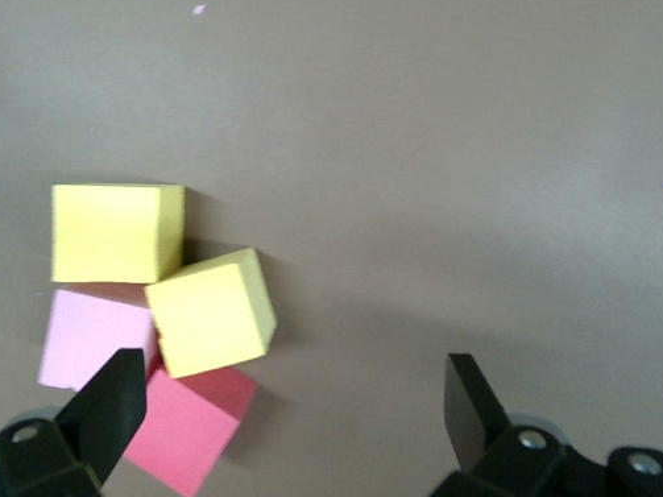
On a round trip from its current spot to the red-pink block near [197, 411] and back, does the gripper's outbound leg head left in the camera view?
=> Yes
Would an arrow drawn from the gripper pointing toward the yellow foam cube near [115, 232] aim to the left or right?
=> Left
With the least rotation, the arm should get the red-pink block near [197, 411] off the edge of the image. Should the camera yaw right or left?
=> Right
